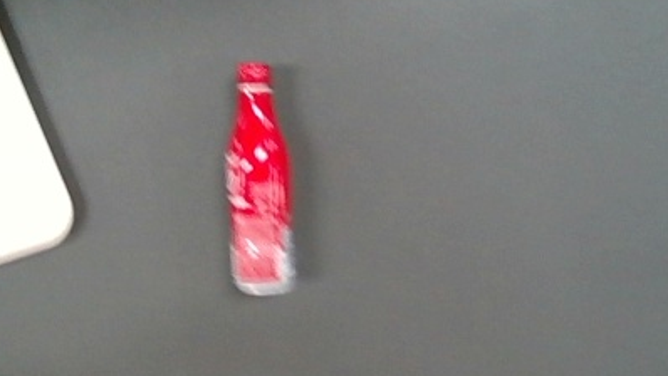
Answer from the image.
The z-distance from the camera to the bottle is 53.3cm.
To fit around the bottle, the fingers should spread 5.3cm.
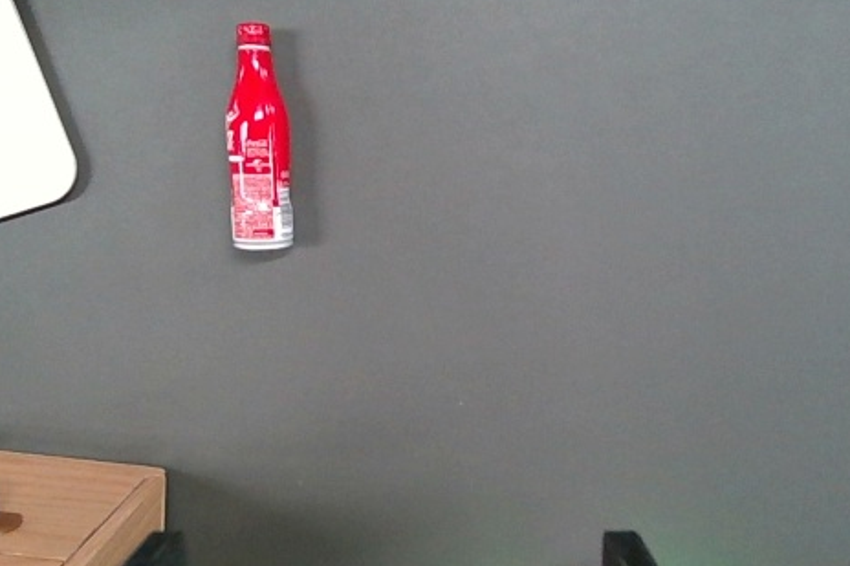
The z-distance from the camera to the bottle is 59.1cm.
